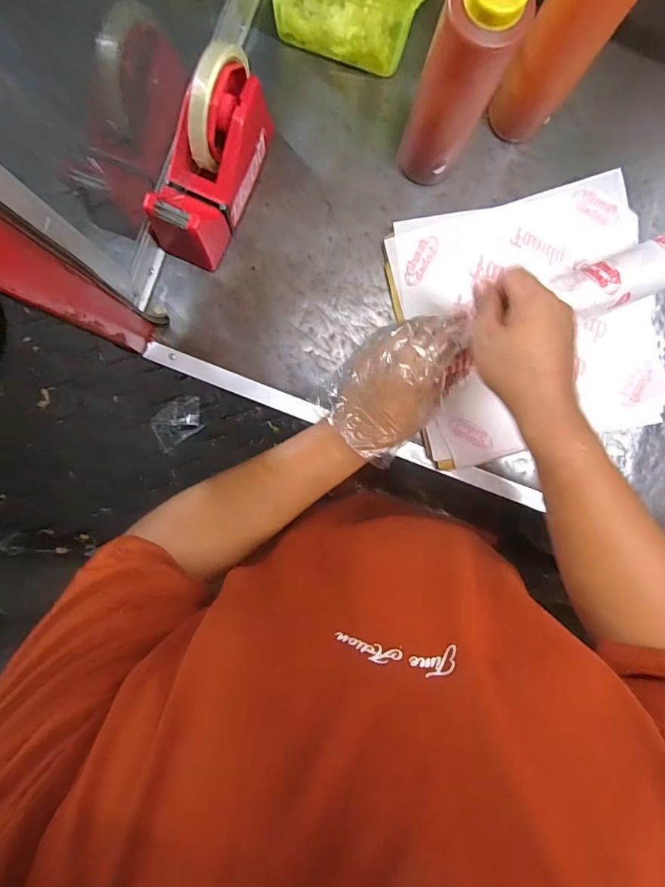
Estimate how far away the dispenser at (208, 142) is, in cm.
40.8
